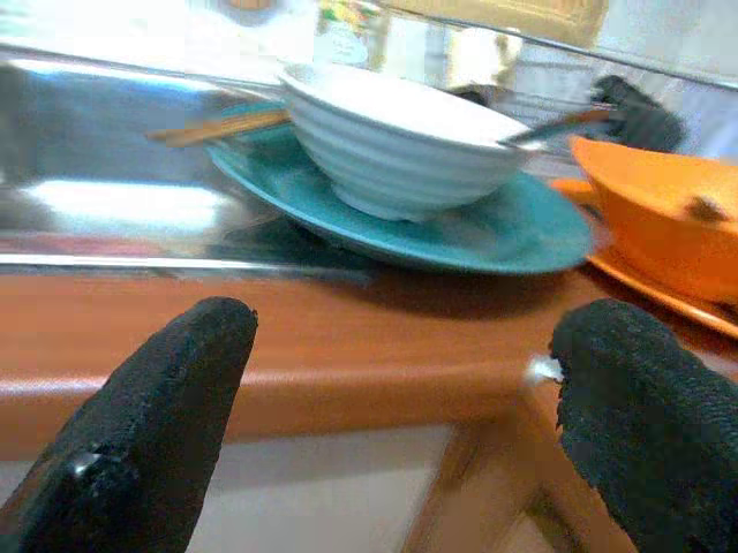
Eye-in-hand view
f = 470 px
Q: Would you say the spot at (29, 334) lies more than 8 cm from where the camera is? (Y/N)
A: Y
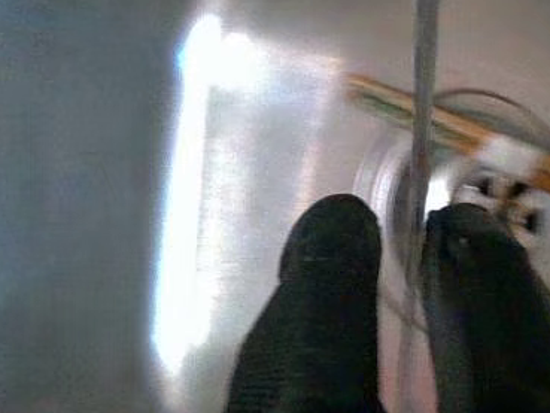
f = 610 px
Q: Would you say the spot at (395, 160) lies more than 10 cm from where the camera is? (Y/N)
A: Y
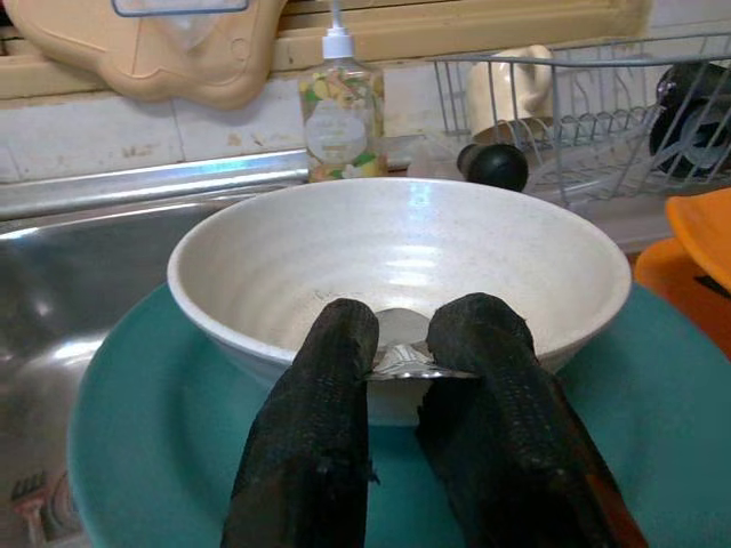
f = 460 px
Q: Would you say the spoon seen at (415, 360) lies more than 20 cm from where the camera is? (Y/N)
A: N
